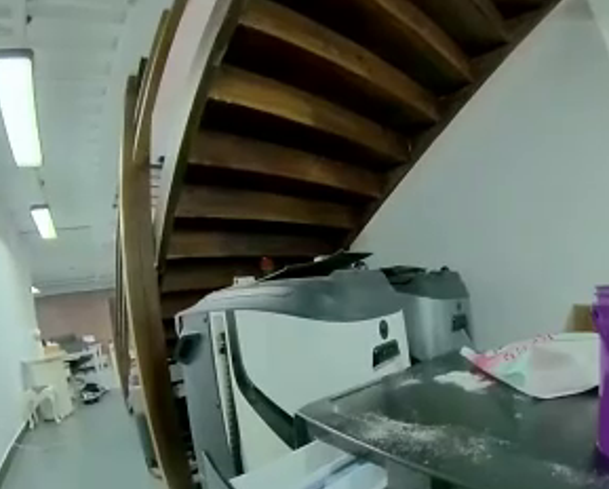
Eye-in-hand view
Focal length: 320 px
1. Who is nearer to the camera, the point at (365, 93) or the point at (131, 378)?
the point at (365, 93)
2. In terms of distance to the camera, which is greater: the point at (272, 450) or the point at (178, 194)?
the point at (178, 194)
3. What's the distance between the point at (296, 87) and the point at (237, 452)?
approx. 1.35 m
4. How much deeper does the point at (203, 226) sit in the image than the point at (296, 87)?
approx. 0.30 m
5. Check whether the distance from the camera to the point at (237, 452) exceeds 0.3 m. Yes or no?
yes
6. Tell me how far it is between the point at (272, 450) and the point at (203, 226).
approx. 1.23 m
7. If you measured straight from the point at (365, 93) to the point at (131, 378) with a ruler, what would you get?
approx. 2.00 m
